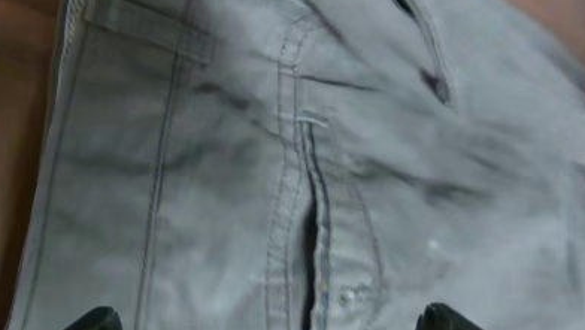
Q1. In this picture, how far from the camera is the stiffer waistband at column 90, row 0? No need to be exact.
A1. approximately 170 millimetres

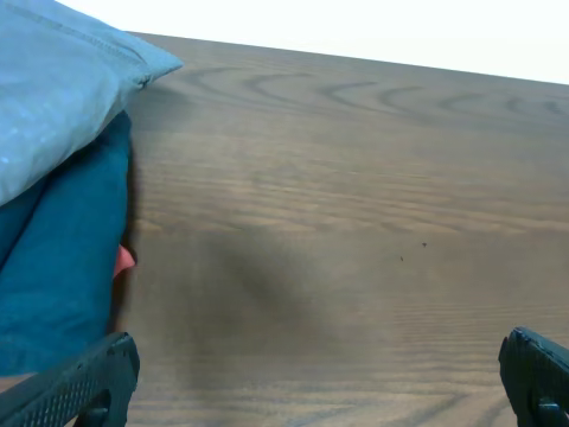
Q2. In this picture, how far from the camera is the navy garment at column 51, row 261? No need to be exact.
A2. approximately 300 millimetres

